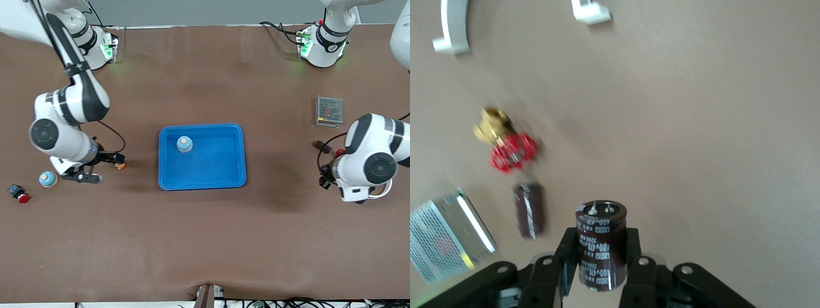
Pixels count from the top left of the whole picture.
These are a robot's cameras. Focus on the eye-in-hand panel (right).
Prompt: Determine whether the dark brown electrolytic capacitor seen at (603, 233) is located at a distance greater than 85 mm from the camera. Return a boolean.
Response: True

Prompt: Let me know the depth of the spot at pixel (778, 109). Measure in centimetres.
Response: 21.5 cm.

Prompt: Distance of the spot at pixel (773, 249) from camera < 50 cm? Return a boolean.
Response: True

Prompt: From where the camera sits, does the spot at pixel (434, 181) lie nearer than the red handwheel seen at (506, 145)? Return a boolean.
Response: False

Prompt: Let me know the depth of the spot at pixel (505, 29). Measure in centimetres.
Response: About 26.9 cm.

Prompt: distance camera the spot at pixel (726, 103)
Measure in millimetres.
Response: The spot at pixel (726, 103) sits about 226 mm away.

